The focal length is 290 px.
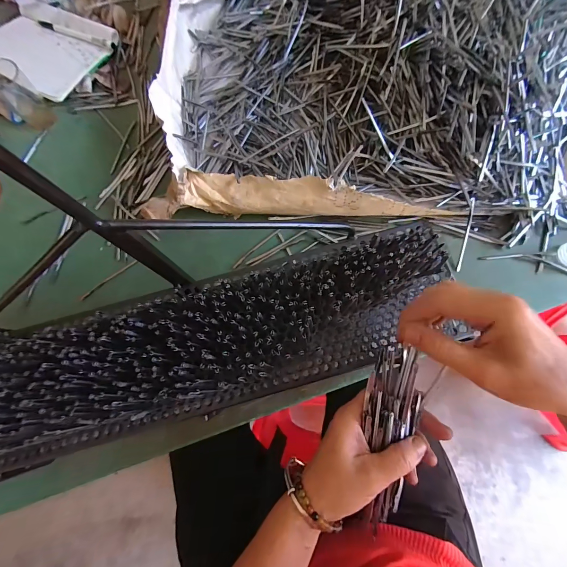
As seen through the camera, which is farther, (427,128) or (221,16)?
(221,16)

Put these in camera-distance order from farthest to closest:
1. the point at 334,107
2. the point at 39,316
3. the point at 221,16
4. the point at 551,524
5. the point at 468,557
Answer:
1. the point at 551,524
2. the point at 221,16
3. the point at 334,107
4. the point at 39,316
5. the point at 468,557

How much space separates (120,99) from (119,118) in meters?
0.039

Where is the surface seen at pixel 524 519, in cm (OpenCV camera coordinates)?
(73.4, 72.0, 88.5)

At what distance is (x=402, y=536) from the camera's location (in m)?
0.335

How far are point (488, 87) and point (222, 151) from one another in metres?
0.380

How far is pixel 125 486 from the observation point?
3.009 feet

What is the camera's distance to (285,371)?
317 millimetres

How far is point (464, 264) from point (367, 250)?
211 millimetres

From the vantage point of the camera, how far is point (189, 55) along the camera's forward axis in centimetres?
52.0

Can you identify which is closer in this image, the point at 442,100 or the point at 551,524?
the point at 442,100

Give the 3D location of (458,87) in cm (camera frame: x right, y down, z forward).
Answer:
(23.9, -26.8, 39.6)

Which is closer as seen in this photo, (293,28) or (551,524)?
(293,28)

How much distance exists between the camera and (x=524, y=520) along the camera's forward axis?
2.904ft

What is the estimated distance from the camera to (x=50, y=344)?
0.928 ft

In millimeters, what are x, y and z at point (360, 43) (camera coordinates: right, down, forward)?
(119, -371, 448)

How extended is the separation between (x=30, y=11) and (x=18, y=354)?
66.0 centimetres

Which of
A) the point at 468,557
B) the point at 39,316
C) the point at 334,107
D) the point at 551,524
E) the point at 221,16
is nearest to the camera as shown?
the point at 468,557

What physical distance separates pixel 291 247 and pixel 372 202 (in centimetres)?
12.9

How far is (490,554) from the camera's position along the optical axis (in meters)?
0.860

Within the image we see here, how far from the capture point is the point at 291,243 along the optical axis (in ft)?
1.416

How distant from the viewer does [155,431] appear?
0.351 meters

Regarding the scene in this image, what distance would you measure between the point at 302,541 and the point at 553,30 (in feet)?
2.423
